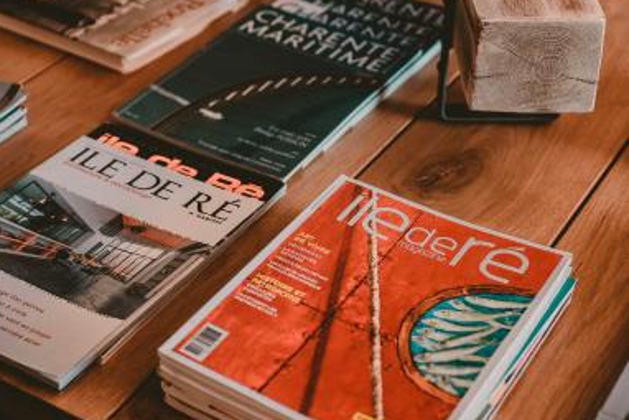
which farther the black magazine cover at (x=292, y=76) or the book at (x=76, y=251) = black magazine cover
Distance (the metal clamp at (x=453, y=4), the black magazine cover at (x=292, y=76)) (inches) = 5.9
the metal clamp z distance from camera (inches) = 48.0
